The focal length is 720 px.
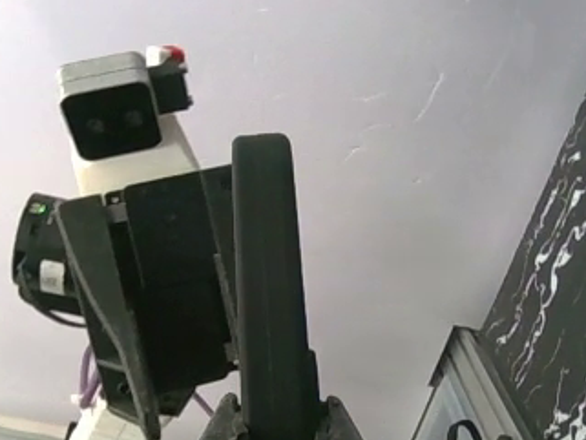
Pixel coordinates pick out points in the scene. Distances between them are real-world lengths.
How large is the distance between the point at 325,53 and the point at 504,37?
0.193 metres

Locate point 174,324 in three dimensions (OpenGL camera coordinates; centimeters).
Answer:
(-5.6, -4.9, -33.5)

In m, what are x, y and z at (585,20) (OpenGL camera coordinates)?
(0.311, 0.210, -0.791)

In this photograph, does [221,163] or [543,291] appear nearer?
[543,291]

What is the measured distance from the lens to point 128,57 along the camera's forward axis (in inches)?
13.57

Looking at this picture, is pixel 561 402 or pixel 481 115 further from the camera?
pixel 481 115

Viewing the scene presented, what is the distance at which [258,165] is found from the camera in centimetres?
13.6

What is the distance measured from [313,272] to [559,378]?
13.06 inches

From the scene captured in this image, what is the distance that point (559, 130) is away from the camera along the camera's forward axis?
0.825 metres

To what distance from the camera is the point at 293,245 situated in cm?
13.2

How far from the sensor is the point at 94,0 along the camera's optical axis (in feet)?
2.537

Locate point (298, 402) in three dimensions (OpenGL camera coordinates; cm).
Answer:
(0.1, -3.2, -12.3)

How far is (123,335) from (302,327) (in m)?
0.177

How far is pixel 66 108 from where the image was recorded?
0.333 meters

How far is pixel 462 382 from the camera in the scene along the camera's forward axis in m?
0.870

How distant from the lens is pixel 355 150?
83.5cm

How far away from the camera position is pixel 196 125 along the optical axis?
0.820 m

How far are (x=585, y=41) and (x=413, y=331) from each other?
39.2cm

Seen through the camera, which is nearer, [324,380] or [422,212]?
[422,212]

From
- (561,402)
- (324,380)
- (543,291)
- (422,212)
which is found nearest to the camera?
(561,402)

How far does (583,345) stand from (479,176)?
269mm

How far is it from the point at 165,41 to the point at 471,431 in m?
0.544

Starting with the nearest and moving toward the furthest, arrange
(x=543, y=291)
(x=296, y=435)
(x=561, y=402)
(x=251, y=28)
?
(x=296, y=435)
(x=561, y=402)
(x=543, y=291)
(x=251, y=28)
